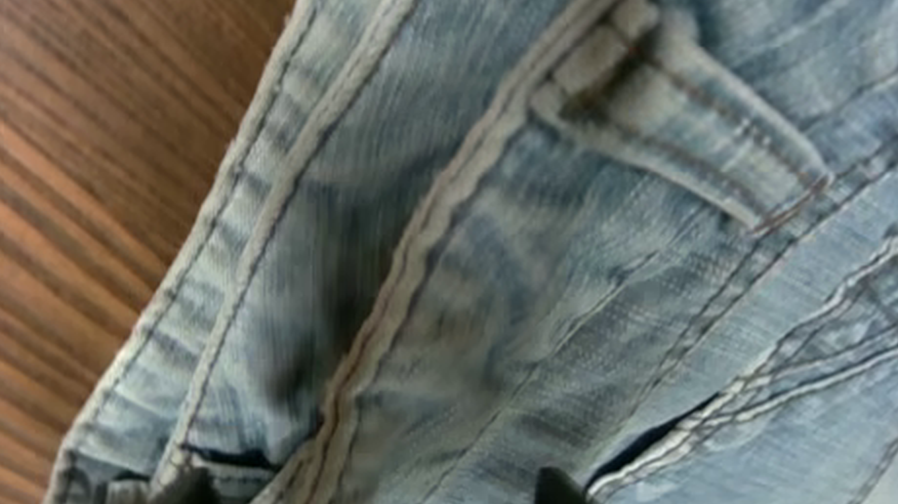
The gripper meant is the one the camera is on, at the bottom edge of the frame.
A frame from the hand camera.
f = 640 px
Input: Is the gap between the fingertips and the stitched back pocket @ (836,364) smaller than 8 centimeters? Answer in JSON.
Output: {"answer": false}
